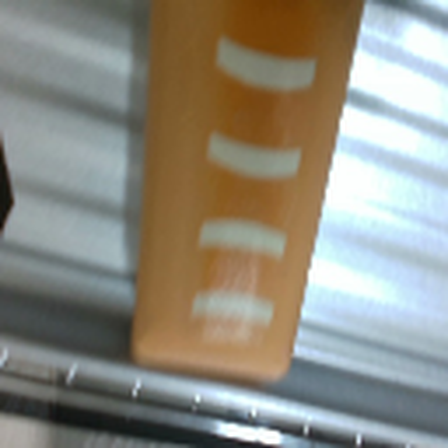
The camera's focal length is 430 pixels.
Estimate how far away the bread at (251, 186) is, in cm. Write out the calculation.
Physical size ~ 4.3 cm
Edge pixels: (145, 181), (323, 191)
Apparent size = sqrt((323 - 145)**2 + (191 - 181)**2) = 178 px
Distance = focal length * physical size / apparent size = 430 * 4.3 / 178 = 10.4 cm
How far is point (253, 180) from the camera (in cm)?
9.8
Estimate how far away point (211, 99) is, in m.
0.093
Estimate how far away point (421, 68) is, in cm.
12.1
